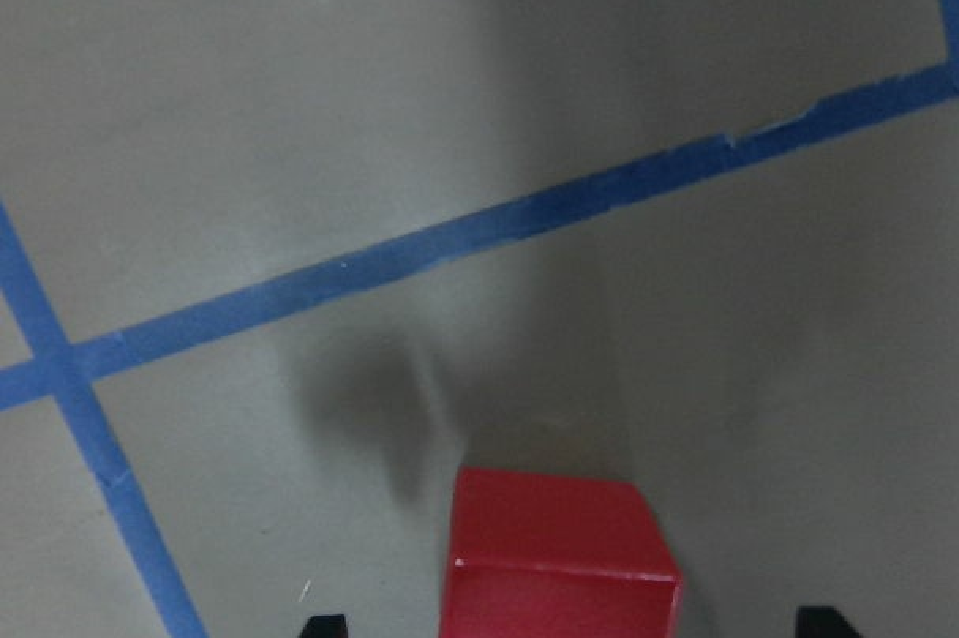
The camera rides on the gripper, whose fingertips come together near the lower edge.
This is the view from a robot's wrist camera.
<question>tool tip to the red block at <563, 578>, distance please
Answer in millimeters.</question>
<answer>16 mm</answer>
